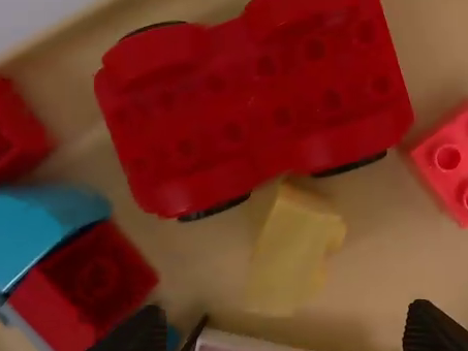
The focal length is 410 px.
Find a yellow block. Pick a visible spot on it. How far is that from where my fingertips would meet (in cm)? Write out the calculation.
Where the fingertips would meet: pixel (286, 325), depth ≈ 9.5 cm
Yellow block: pixel (302, 231), depth ≈ 14.3 cm
Forward = object depth - fingertip depth = 14.3 - 9.5 = 4.8 cm
Right of the fingertips ≈ 0.6 cm
Down from the fingertips ≈ -1.6 cm
Total distance = sqrt(forward^2 + right^2 + down^2) = sqrt(4.8^2 + 0.6^2 + (-1.6)^2) = 5.1 cm
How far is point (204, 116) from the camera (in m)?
0.129
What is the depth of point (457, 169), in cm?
13.4
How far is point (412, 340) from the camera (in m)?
0.090
